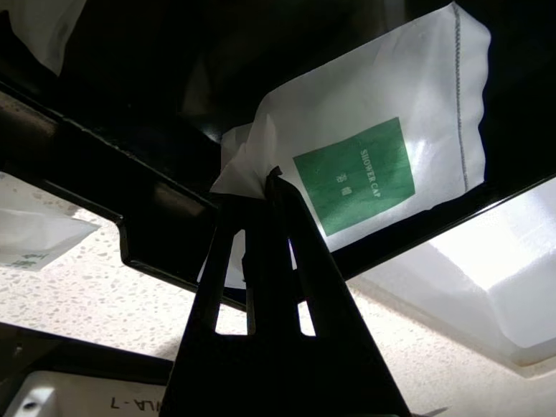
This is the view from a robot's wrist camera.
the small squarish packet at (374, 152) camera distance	14.1 cm
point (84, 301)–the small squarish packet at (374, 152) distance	18.2 cm
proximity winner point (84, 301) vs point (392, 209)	Point (392, 209)
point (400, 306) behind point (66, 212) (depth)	21.4 cm
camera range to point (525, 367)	56.2 cm
